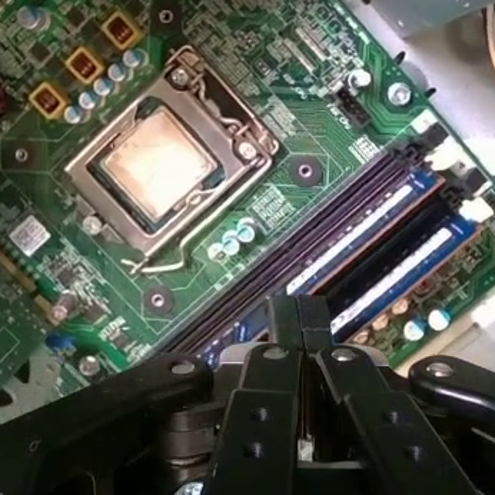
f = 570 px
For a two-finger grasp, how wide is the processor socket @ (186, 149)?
6.8 centimetres

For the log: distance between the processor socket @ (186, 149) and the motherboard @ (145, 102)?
2.2 centimetres

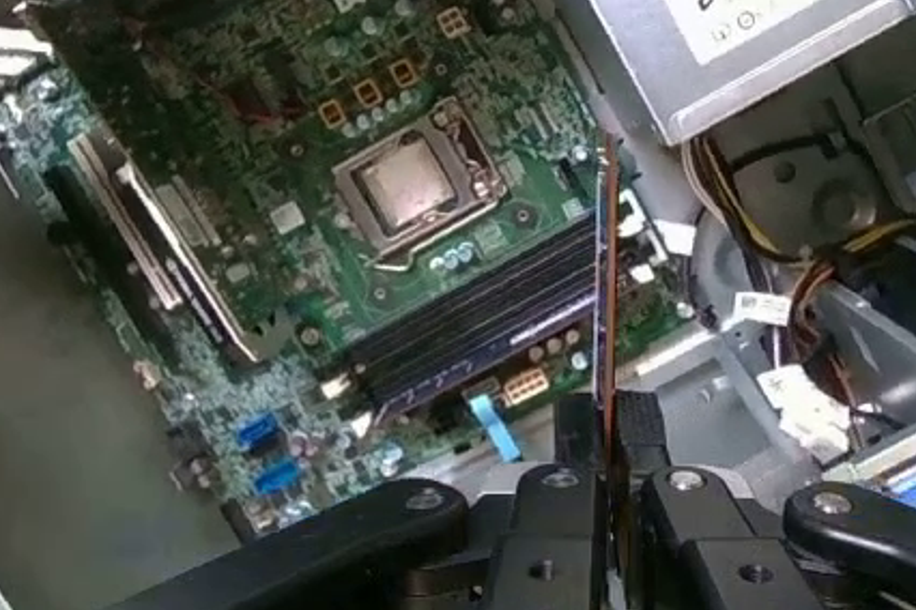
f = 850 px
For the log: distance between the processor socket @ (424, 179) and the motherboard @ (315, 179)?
5.1 centimetres

